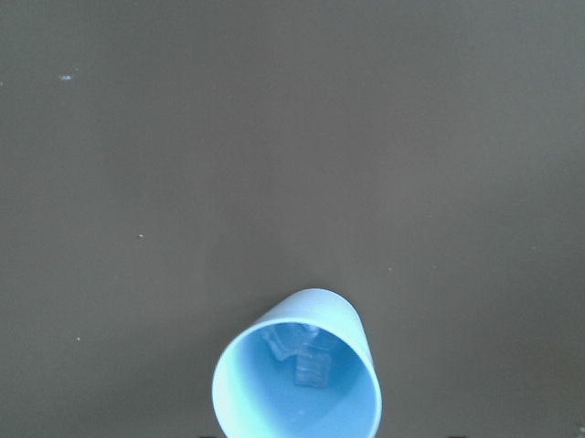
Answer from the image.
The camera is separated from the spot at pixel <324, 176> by 0.257m.
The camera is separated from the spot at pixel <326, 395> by 0.247m.
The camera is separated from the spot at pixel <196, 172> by 0.273m.
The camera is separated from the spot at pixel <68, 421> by 0.317m.
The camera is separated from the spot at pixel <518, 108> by 0.232m.
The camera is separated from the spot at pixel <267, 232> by 0.268m.
